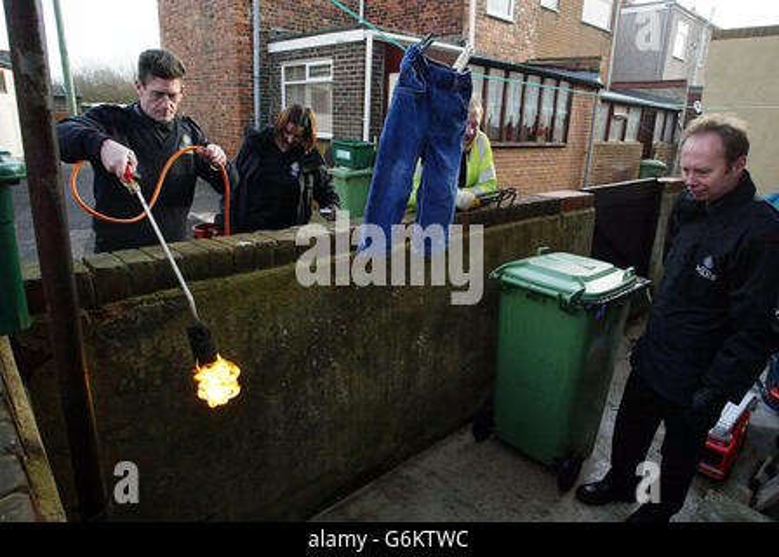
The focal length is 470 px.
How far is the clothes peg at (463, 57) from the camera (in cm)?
236.3
